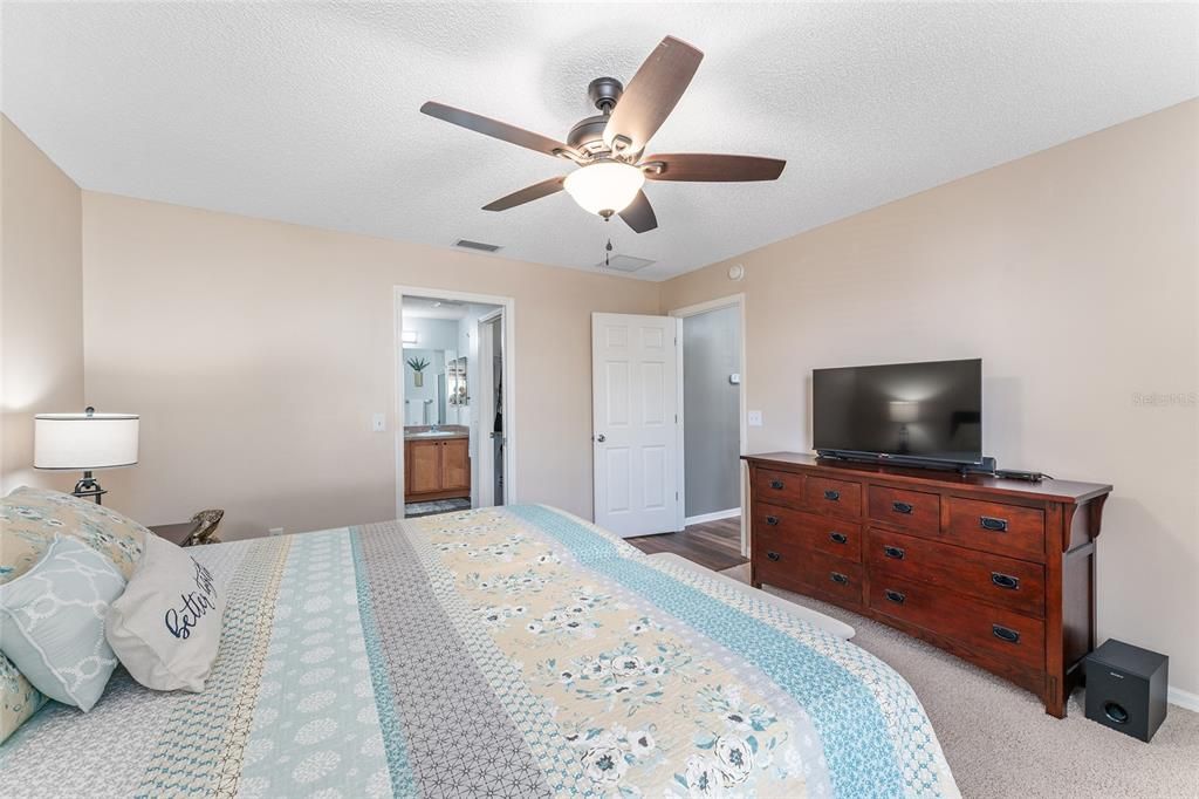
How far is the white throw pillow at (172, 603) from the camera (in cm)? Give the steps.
Edge pixels: (198, 560), (137, 683)
Actual size ≈ 29.7 cm
Size in pixels = √((198 − 137)² + (683 − 560)²) = 137 px
Focal length ≈ 490 px
Depth = focal length × actual size ÷ size in pixels = 490 × 29.7 ÷ 137 = 106.2 cm
